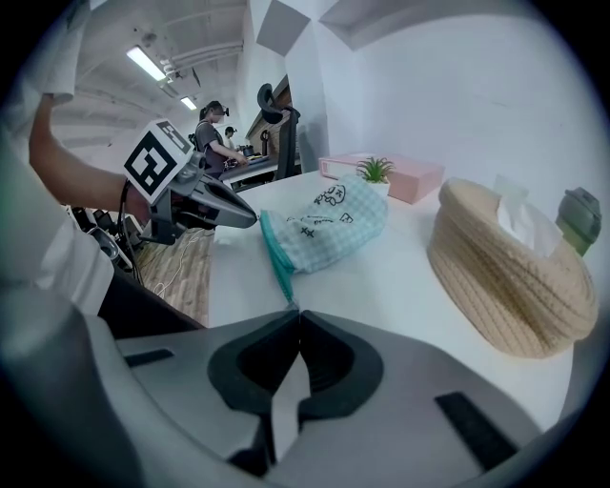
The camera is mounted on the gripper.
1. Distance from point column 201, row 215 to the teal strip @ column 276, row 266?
I'd say 0.127 meters.
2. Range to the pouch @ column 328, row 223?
About 0.170 meters from the camera.
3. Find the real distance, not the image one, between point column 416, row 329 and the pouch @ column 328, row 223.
roughly 0.142 meters
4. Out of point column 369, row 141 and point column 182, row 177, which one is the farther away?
That's point column 369, row 141.
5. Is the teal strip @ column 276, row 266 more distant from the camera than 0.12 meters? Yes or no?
Yes
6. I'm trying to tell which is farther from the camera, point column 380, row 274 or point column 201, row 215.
Farther: point column 201, row 215
